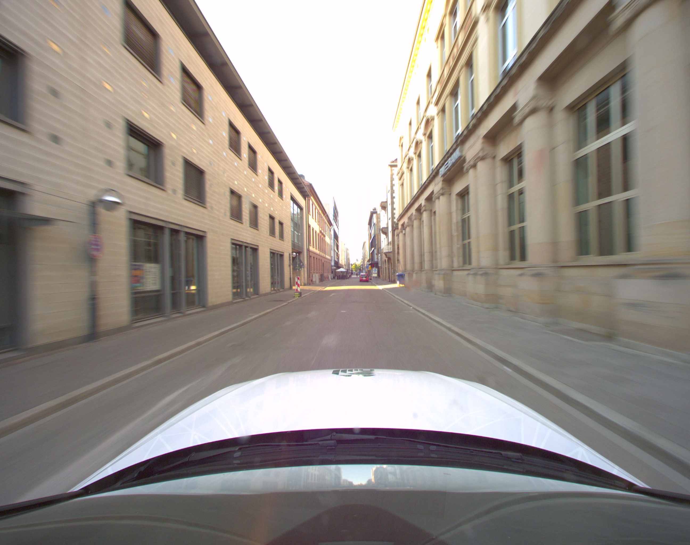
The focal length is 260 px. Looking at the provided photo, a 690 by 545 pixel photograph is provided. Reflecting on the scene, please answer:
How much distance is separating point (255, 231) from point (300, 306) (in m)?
6.56

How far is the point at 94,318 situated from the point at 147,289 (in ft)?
6.76

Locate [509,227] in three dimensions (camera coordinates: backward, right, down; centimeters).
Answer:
(-932, 576, -154)

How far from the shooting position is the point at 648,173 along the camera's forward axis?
166 inches

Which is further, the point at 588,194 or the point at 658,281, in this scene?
the point at 588,194

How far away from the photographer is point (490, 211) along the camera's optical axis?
380 inches

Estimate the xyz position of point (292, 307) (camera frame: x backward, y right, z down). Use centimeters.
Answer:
(-1295, -286, 180)

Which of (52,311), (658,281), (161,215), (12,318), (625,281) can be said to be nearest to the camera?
(658,281)

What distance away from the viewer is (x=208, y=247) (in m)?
11.3

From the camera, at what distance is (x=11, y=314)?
5.00 metres

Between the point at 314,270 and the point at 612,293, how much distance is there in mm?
36558

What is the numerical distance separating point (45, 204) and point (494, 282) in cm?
1253

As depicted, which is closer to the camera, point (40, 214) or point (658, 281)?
point (658, 281)

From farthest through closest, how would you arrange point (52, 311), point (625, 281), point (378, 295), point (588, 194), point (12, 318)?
1. point (378, 295)
2. point (588, 194)
3. point (52, 311)
4. point (12, 318)
5. point (625, 281)

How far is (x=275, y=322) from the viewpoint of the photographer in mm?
8746

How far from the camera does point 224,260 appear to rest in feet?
41.3

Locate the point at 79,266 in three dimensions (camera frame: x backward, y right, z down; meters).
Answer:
(-6.01, -6.29, -0.11)

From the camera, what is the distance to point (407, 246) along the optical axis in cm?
2411

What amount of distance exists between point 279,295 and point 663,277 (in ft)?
58.9

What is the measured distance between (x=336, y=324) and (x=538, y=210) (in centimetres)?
635

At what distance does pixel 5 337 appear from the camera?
20.2ft

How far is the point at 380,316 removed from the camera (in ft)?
30.2

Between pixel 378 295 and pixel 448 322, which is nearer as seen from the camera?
pixel 448 322
